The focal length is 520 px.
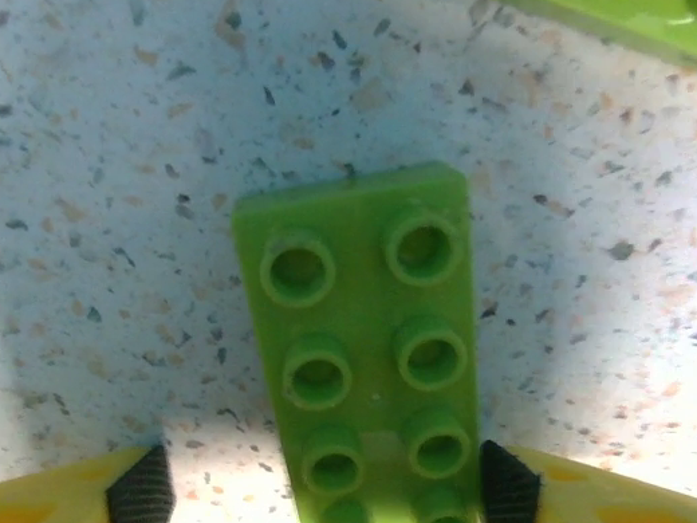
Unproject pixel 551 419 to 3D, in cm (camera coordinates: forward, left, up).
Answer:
(9.6, -3.7, -2.9)

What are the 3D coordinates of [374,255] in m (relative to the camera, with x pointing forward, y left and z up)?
(0.071, -0.003, 0.001)

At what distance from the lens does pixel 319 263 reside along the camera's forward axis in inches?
2.75

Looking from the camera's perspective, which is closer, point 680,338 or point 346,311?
point 346,311

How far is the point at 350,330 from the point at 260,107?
0.109ft

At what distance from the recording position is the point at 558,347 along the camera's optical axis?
0.091 metres

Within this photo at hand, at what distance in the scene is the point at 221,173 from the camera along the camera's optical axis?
0.242ft

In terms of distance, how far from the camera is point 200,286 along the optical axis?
79 millimetres

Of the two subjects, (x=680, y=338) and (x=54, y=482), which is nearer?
(x=54, y=482)

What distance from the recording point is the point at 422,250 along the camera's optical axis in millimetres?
71

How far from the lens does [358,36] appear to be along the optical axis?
0.070 meters

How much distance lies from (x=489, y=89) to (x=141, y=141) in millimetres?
49

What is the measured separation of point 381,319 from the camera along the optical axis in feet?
0.242

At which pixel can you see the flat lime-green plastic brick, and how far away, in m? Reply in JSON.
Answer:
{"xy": [361, 361], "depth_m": 0.076}

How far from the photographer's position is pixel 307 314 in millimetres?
73

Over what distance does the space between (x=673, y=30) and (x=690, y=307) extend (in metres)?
0.048

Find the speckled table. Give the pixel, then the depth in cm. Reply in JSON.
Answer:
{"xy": [48, 158], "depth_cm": 7.0}
